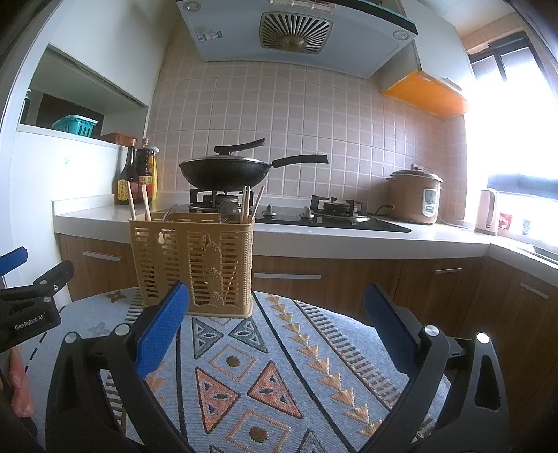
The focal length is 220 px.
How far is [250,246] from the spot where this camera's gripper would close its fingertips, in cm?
16.1

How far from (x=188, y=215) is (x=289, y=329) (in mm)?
235

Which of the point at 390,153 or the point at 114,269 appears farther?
the point at 390,153

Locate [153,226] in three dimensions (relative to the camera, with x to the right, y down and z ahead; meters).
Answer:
(-0.168, -0.001, 0.255)

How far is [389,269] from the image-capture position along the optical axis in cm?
46.7

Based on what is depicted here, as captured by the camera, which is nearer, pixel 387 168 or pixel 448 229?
pixel 448 229

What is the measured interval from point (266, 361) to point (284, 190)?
84.7 centimetres

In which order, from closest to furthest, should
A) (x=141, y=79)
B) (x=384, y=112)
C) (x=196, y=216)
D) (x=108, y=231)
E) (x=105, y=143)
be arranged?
(x=196, y=216)
(x=108, y=231)
(x=105, y=143)
(x=141, y=79)
(x=384, y=112)

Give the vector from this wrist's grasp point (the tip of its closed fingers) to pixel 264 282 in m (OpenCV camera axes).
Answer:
(-0.031, 0.080, 0.313)

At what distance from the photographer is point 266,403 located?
156mm

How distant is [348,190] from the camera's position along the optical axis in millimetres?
1018

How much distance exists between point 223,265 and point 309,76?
1.055 metres

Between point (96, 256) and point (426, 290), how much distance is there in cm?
90.8

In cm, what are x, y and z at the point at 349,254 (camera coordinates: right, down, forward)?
(15.2, 5.9, 43.7)

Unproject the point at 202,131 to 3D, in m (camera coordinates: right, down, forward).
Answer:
(-0.361, -0.456, 0.915)

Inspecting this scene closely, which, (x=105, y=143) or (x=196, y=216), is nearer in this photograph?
(x=196, y=216)

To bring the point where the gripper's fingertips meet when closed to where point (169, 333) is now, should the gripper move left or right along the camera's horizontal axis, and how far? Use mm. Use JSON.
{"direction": "left", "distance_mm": 49}

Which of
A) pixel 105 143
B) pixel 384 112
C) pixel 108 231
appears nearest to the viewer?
pixel 108 231

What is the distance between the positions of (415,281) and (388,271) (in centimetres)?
11.2

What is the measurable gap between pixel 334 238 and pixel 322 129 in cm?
73.4

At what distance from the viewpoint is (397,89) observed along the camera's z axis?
0.815 metres

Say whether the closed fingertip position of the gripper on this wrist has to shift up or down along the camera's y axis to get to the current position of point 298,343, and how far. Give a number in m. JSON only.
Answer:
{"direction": "down", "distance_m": 0.116}

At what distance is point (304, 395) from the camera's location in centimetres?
16.8

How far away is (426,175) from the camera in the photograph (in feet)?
2.486

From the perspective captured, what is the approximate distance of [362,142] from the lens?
3.213 feet

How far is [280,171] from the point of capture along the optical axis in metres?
0.979

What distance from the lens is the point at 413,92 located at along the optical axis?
2.596 ft
